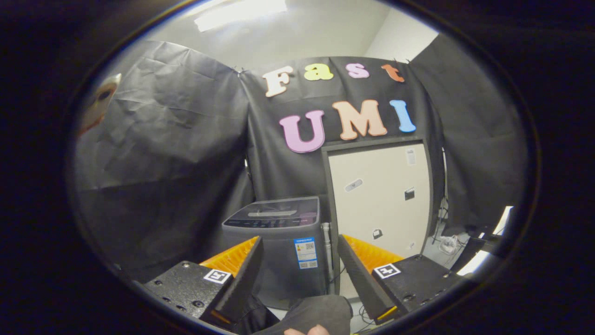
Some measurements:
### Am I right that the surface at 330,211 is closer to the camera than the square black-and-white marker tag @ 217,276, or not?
no

